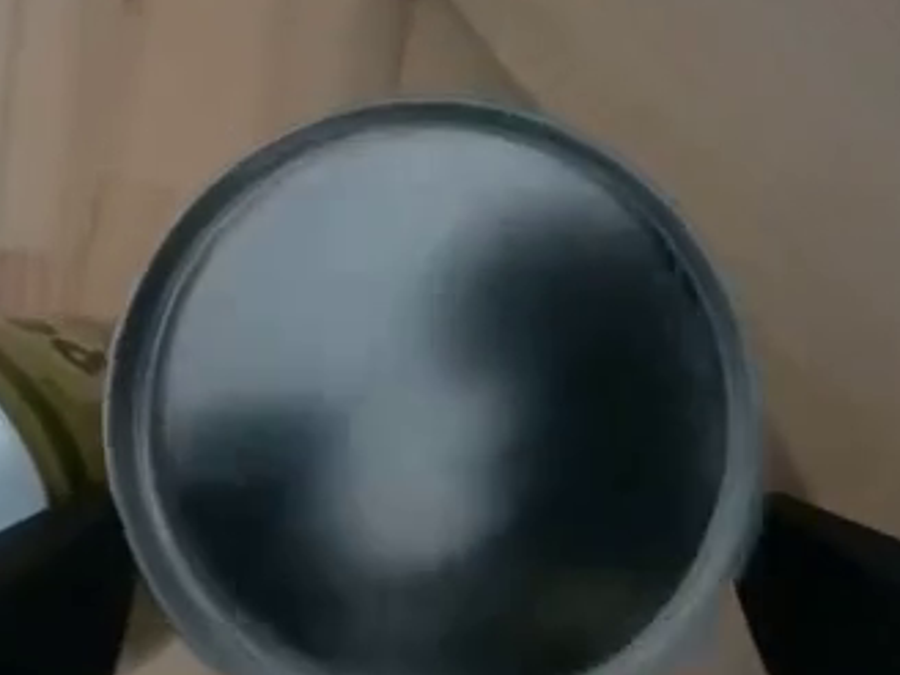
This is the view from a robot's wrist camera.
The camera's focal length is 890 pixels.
Estimate the sideways and vertical offset of the round can seen at [434, 426] from the gripper's line of sight. Answer in cm. left by 0.4 cm / up by 2.0 cm
